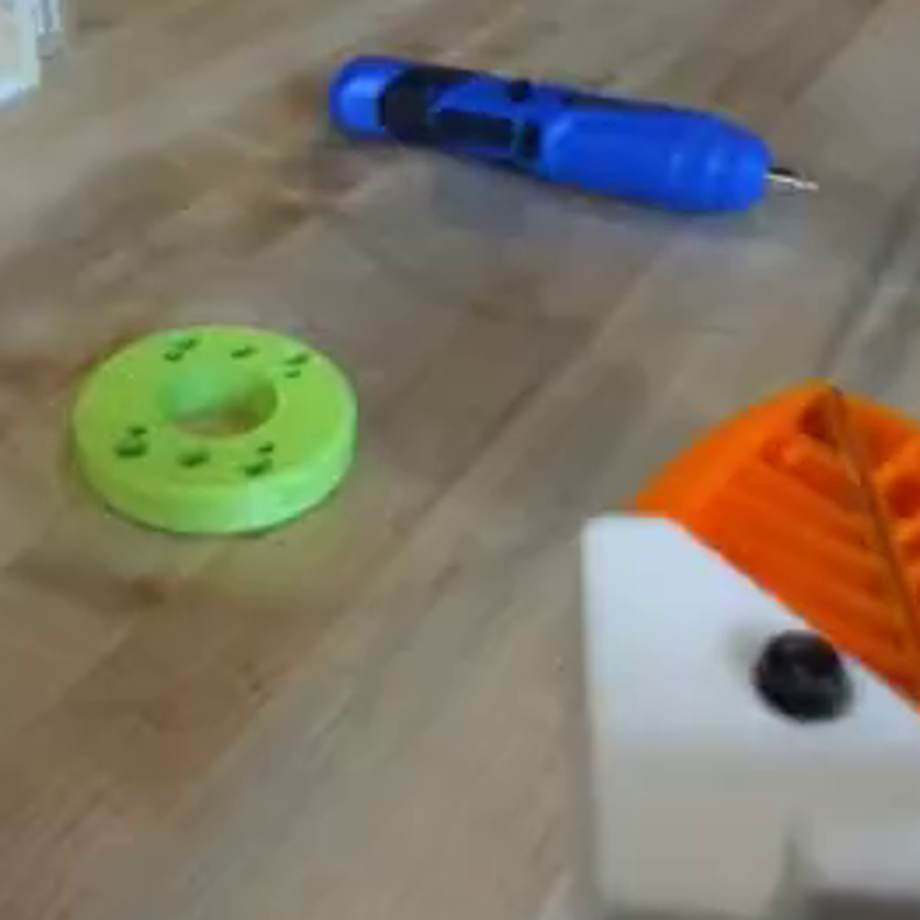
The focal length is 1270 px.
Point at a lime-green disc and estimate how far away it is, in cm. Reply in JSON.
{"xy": [218, 404], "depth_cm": 42.9}
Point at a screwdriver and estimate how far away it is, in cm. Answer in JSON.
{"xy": [659, 155], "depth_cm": 56.2}
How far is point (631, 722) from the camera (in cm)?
10.8
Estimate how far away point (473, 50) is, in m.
0.713
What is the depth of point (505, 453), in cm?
43.9
